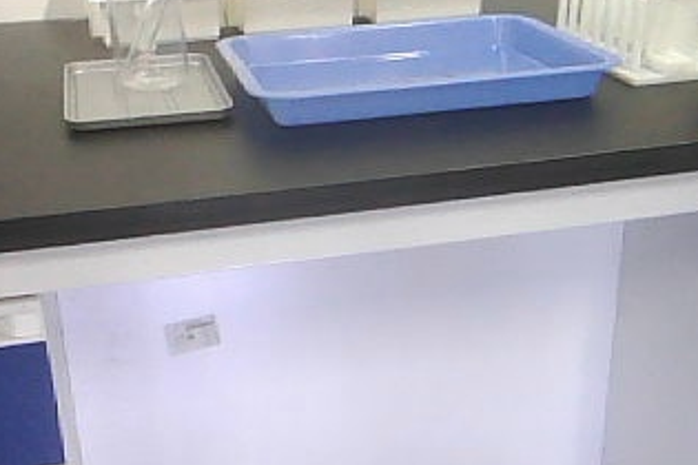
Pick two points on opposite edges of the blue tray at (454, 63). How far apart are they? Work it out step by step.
True size ≈ 32.8 cm
Edges: (240, 82), (607, 51)
Apparent size = √((607 - 240)² + (82 - 51)²) = 368 px
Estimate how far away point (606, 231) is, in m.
1.291
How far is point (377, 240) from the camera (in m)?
0.819
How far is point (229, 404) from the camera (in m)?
1.266
